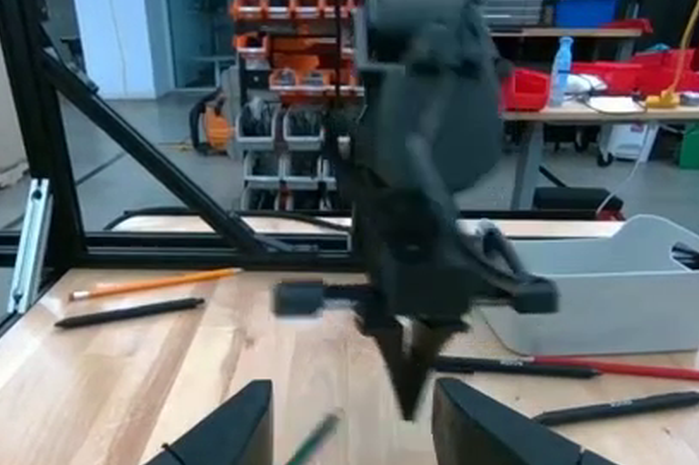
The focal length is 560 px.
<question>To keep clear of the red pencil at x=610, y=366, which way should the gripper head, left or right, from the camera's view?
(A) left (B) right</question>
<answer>A</answer>
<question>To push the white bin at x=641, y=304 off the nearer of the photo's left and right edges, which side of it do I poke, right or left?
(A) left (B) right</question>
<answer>A</answer>
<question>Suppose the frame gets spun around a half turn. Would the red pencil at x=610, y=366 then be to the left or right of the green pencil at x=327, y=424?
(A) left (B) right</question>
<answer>A</answer>
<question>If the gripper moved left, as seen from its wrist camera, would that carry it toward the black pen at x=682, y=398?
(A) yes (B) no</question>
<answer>B</answer>
